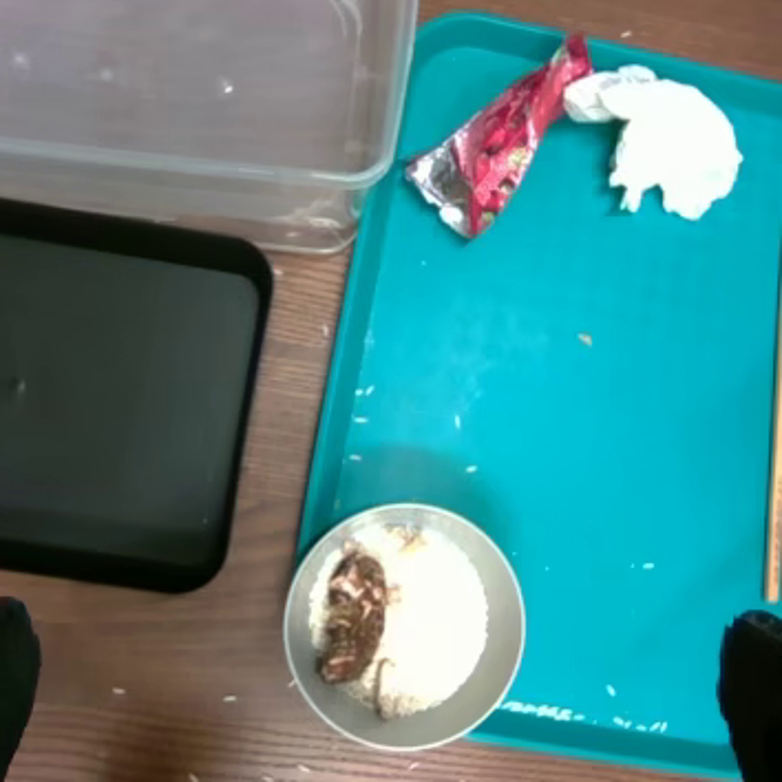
To slide the white tissue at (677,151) away from the red wrapper, which way should I push it, right or left, from the camera's view?
Answer:
right
To move the white tissue off the picture by the shortest route, should it be slid left or right?
Answer:
right
Seen through the back of a slide of this image, which side holds the teal tray at (588,447), right or left?
Answer:
left
